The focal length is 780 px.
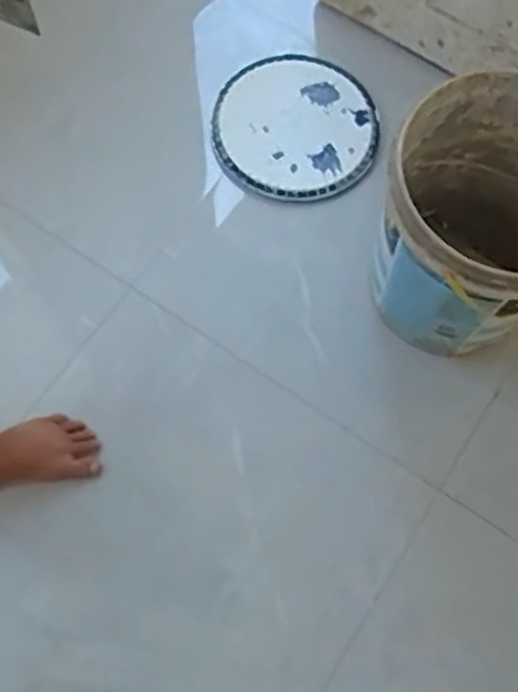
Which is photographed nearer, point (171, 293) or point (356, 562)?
point (356, 562)

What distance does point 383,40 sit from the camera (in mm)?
1477

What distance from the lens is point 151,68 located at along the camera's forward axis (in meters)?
1.518

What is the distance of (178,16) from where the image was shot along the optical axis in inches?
61.21

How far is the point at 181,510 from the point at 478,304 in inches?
21.96

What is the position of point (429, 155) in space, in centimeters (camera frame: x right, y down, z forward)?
(26.7, -29.8, 119.3)

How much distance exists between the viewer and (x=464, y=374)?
1.265m

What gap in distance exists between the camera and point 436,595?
116.4 cm

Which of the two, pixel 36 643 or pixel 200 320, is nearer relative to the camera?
pixel 36 643

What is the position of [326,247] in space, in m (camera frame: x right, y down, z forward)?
(0.117, -0.171, 1.337)

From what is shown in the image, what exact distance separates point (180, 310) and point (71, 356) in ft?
0.628

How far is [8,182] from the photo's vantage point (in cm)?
137.2

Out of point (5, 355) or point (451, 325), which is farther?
point (5, 355)

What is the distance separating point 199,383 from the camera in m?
1.268

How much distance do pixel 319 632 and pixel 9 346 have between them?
0.664 meters

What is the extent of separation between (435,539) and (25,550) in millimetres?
623

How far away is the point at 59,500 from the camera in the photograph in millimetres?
1231

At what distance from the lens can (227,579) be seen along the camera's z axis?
1.188 metres

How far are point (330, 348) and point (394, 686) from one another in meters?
0.519

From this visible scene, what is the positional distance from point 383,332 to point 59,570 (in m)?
0.630

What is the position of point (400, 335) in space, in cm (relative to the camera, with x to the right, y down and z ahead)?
(23.5, -1.7, 128.4)
